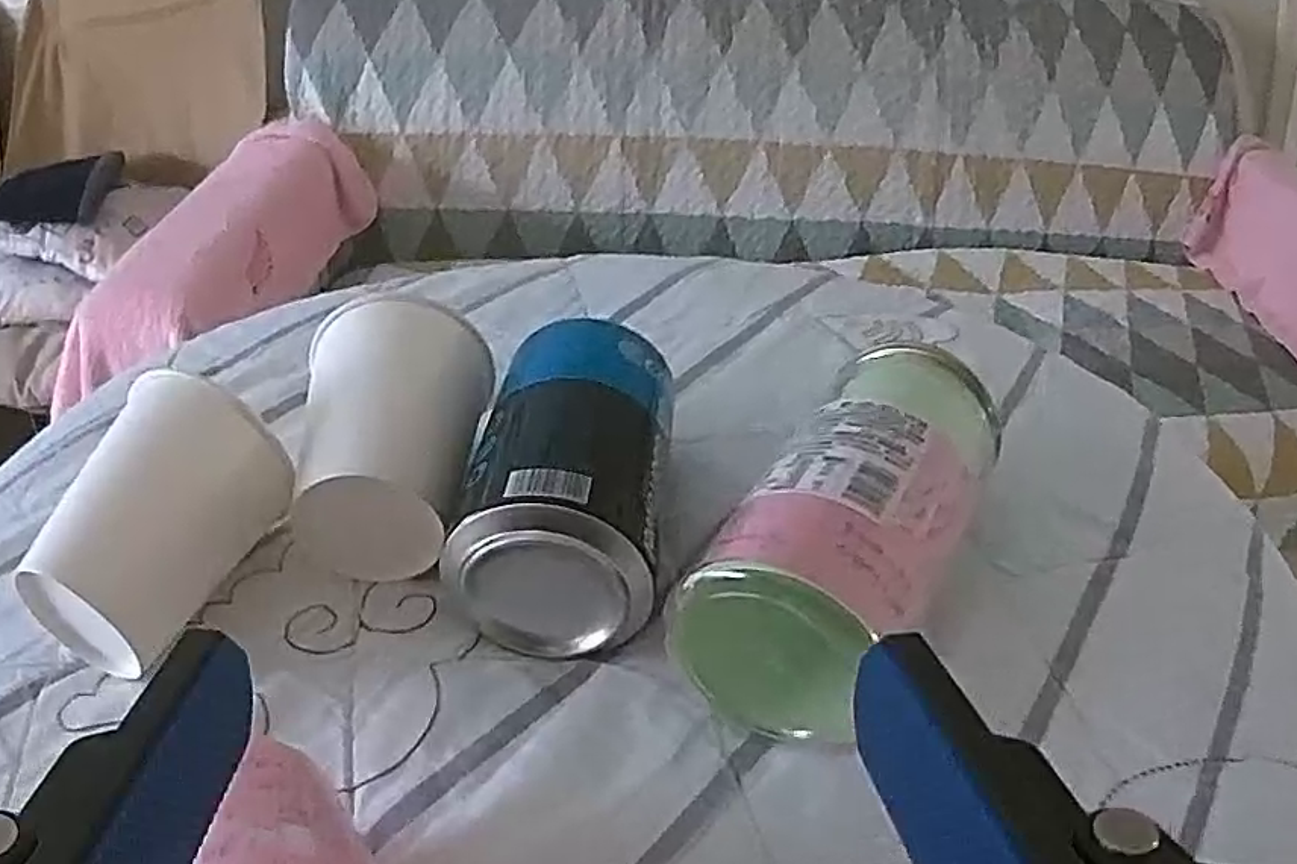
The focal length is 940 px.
Prompt: Suppose a straight sweep across the picture passes the white paper cup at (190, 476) and then the blue-and-black can at (552, 544). Does it end on the left or right side? Format: JSON
Response: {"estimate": "right"}

Prompt: In the camera image, which way does the gripper travel when it goes straight from the green-and-pink can at (831, 558) over to the white paper cup: right or left? Format: JSON
Response: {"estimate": "left"}

Prompt: To push the blue-and-black can at (552, 544) away from the green-and-pink can at (831, 558), which side of the blue-and-black can at (552, 544) does my hand go on, right or left, from the camera's view? Format: JSON
Response: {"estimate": "right"}

